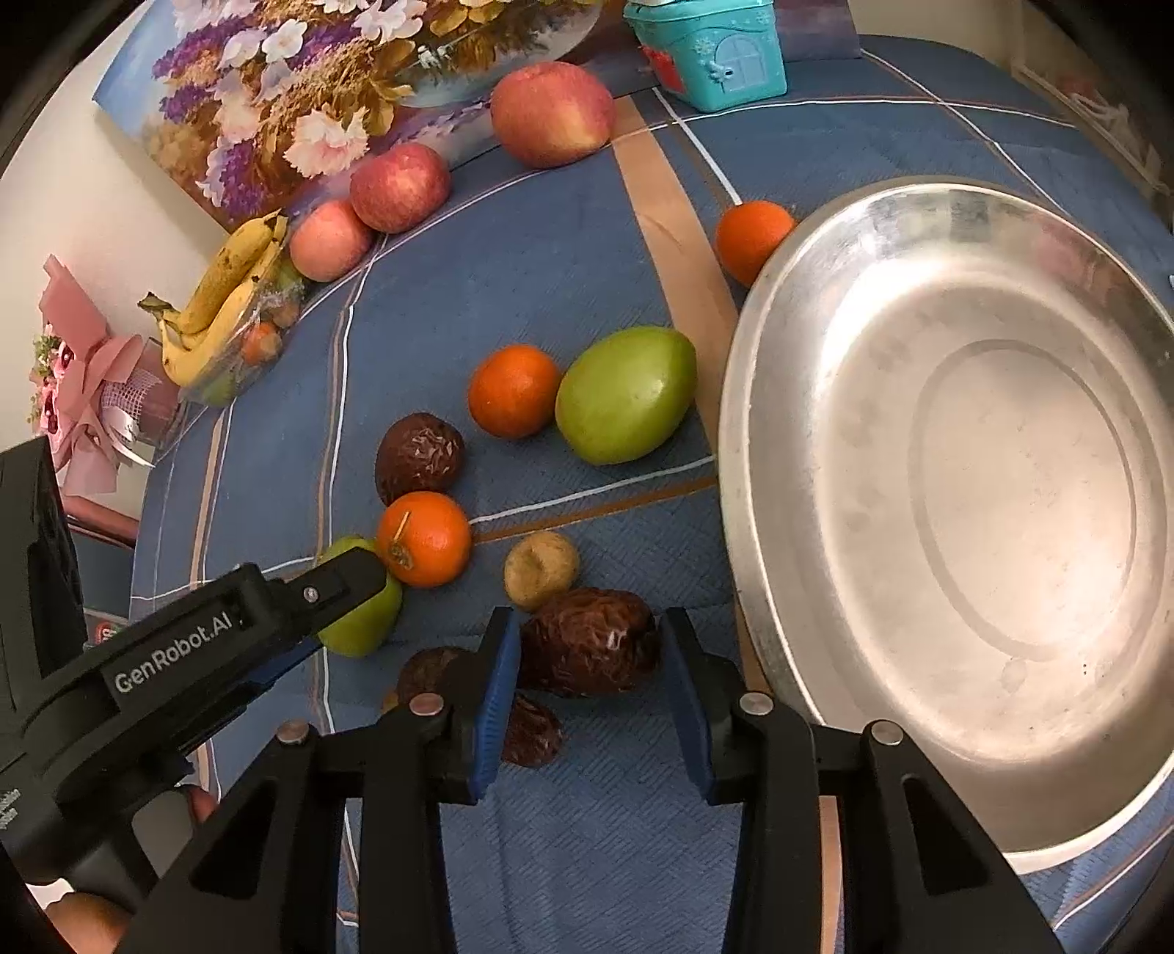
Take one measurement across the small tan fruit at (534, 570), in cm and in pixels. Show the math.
True span ≈ 2.5 cm
Edges: (505, 588), (573, 547)
Apparent span = √((573 - 505)² + (588 - 547)²) = 79 px
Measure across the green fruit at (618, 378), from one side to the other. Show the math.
True span ≈ 3.7 cm
Edges: (593, 345), (665, 440)
Apparent span = √((665 - 593)² + (440 - 345)²) = 119 px
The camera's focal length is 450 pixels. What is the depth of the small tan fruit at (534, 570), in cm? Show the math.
Distance from the camera = focal length × true span / apparent span = 450 × 2.5 / 79 = 14.2 cm
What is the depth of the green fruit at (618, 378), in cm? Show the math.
Distance from the camera = focal length × true span / apparent span = 450 × 3.7 / 119 = 14.0 cm
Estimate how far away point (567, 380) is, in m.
0.137
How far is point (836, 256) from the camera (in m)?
0.117
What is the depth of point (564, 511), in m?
0.158
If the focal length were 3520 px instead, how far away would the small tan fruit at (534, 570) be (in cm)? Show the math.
Distance from the camera = focal length × true span / apparent span = 3520 × 2.5 / 79 = 111.4 cm
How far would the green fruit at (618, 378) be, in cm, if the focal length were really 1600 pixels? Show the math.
Distance from the camera = focal length × true span / apparent span = 1600 × 3.7 / 119 = 49.7 cm
